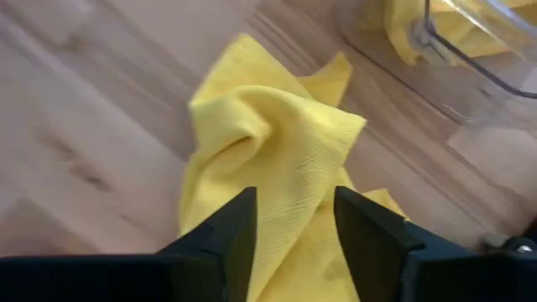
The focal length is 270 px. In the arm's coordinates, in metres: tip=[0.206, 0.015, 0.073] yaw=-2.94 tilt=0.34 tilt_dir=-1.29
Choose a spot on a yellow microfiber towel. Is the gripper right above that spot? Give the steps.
Yellow microfiber towel: at (277, 135)
Where the gripper would land: (295, 186)
Offset right in the image ≈ -0.010 m
Offset up in the image ≈ 0.027 m
Image right, in the arm's axes = (cos(yaw), sin(yaw)) = (cos(-2.94), sin(-2.94)) = (-0.980, -0.200)
Image up, in the arm's axes = (-sin(yaw), cos(yaw)) = (0.200, -0.980)
Move = offset right × image right + offset up × image up = -0.010 × (-0.980, -0.200) + 0.027 × (0.200, -0.980) = (0.015, -0.024) m
New position = tip + move = (0.206, 0.015) + (0.015, -0.024) = (0.221, -0.009) m
Distance to move = √(0.015² + (-0.024)²) = 0.028 m
Lined up (within 0.02 m)? 0.028 ≥ 0.02, so no
